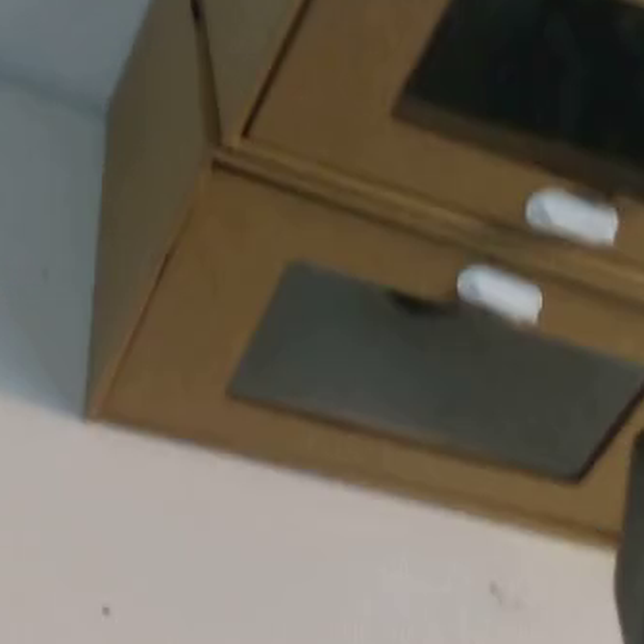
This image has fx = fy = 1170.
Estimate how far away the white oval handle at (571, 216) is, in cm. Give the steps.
Physical size ≈ 3.9 cm
Opposite edges: (527, 204), (618, 229)
Apparent size = √((618 − 527)² + (229 − 204)²) = 94 px
Distance = focal length × physical size / apparent size = 1170 × 3.9 / 94 = 48.5 cm
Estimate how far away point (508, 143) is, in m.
0.449
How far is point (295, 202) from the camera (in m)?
0.457
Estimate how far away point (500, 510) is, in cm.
55.4
